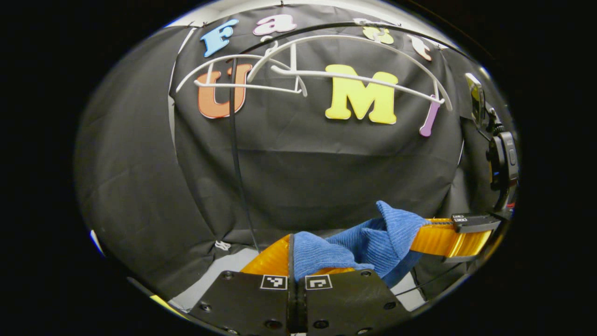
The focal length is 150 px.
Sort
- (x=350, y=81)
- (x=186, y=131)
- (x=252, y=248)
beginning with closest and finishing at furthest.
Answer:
(x=350, y=81)
(x=186, y=131)
(x=252, y=248)

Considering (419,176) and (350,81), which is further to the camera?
(419,176)

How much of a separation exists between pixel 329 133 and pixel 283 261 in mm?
575

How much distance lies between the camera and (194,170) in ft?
2.292

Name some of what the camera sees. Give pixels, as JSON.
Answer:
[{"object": "black rail", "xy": [336, 25]}]

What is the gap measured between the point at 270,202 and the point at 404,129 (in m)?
0.763

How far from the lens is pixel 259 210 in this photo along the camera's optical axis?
783 millimetres

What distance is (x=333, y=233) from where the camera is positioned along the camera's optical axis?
890mm

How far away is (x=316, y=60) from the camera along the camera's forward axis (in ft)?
1.490

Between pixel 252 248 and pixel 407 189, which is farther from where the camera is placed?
pixel 252 248

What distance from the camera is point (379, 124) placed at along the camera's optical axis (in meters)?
0.542

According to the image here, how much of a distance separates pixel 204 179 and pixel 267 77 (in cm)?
67.8

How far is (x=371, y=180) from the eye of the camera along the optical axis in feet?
2.185

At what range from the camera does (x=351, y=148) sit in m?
0.598

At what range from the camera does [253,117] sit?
1.917ft

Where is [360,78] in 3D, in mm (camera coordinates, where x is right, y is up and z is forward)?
(83, 142, 150)

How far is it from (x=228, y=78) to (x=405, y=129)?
0.830m

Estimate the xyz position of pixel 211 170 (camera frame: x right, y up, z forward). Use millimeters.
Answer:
(-457, 5, 696)
